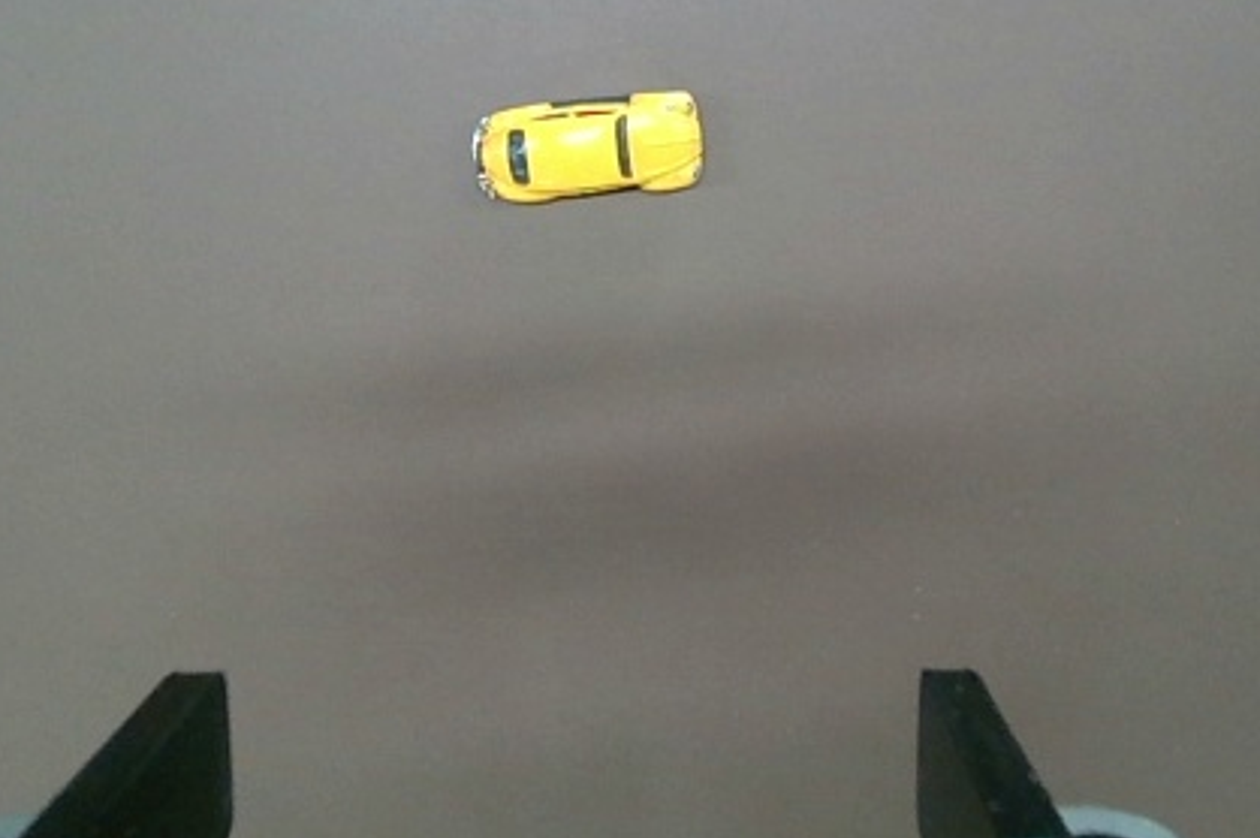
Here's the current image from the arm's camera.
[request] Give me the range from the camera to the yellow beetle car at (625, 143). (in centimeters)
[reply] That's 55.4 centimeters.
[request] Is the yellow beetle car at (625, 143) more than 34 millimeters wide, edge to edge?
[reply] Yes
